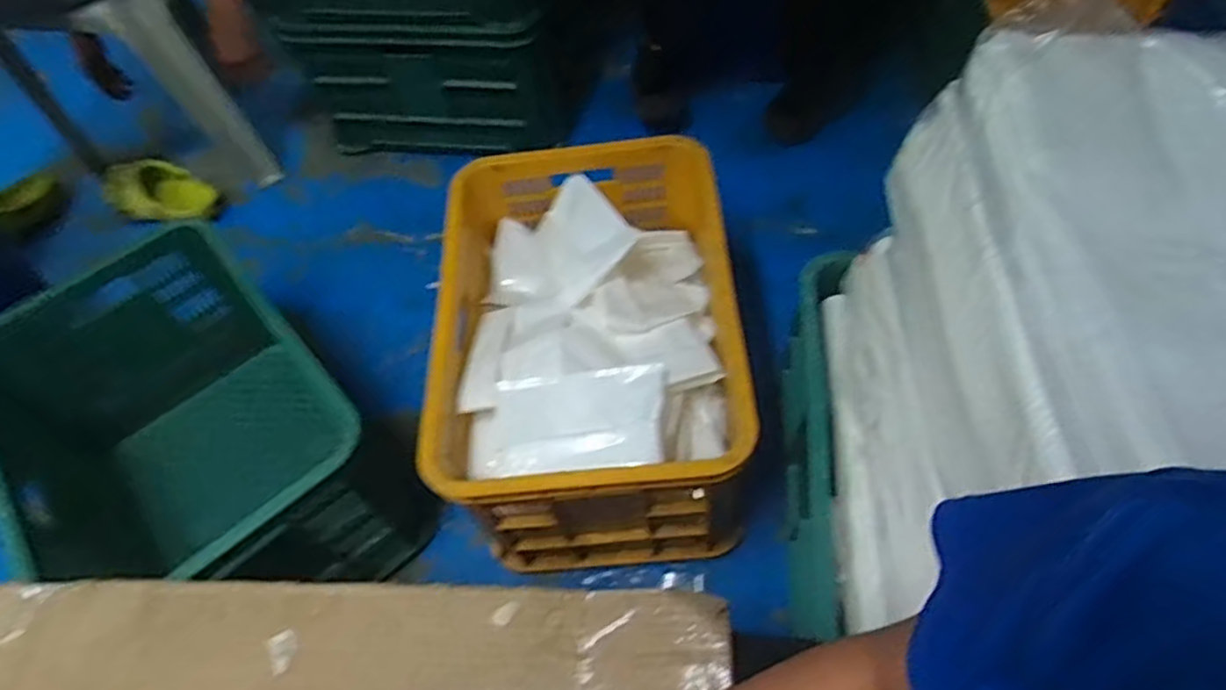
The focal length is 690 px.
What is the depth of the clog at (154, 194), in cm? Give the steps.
Edge pixels: (103, 191), (220, 191)
Actual size ~ 23.5 cm
Size in pixels = 220 - 103 = 117 px
Distance = focal length * actual size / size in pixels = 690 * 23.5 / 117 = 138.6 cm
